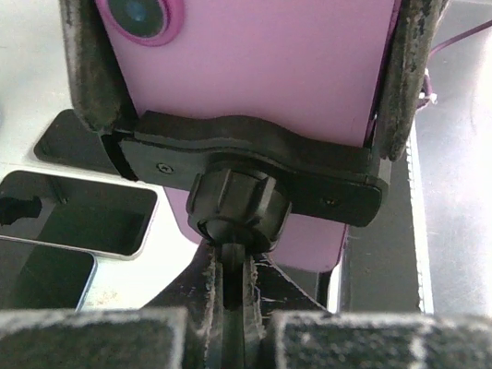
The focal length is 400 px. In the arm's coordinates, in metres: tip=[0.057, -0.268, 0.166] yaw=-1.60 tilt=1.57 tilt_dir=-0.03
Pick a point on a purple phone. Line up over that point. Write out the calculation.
Purple phone: at (244, 41)
Spot straight below the gripper: (236, 238)
Gap right in the image: about 0.002 m
Gap up in the image: about 0.003 m
Image right, in the arm's axes = (cos(yaw), sin(yaw)) = (cos(-1.60), sin(-1.60)) = (-0.029, -1.000)
Image up, in the arm's axes = (-sin(yaw), cos(yaw)) = (1.000, -0.029)
Move = gap right * image right + gap up * image up = 0.002 * (-0.029, -1.000) + 0.003 * (1.000, -0.029) = (0.003, -0.002) m
New position = tip + move = (0.057, -0.268) + (0.003, -0.002) = (0.060, -0.270) m
Distance to move = sqrt(0.003^2 + (-0.002)^2) = 0.004 m
Lined up already (within 0.02 m)? 0.004 < 0.02, so yes
